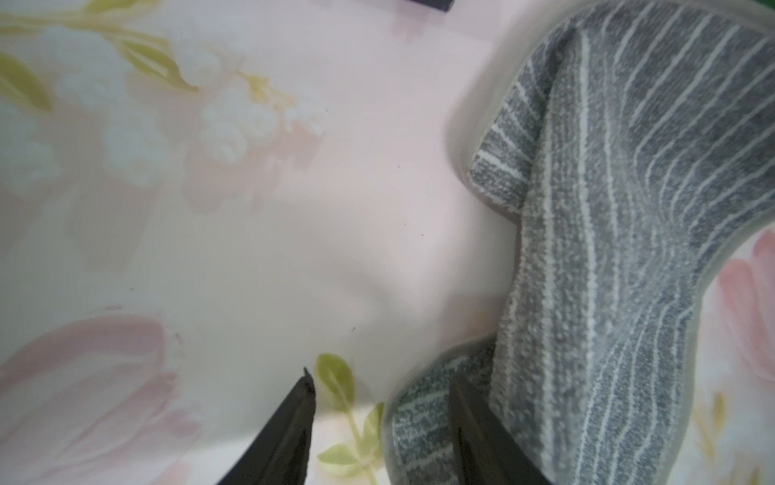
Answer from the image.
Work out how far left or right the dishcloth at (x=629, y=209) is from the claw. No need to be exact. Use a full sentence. The left-right offset of the dishcloth at (x=629, y=209) with respect to the end effector is 9 cm to the right.
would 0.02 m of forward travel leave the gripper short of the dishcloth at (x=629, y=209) yes
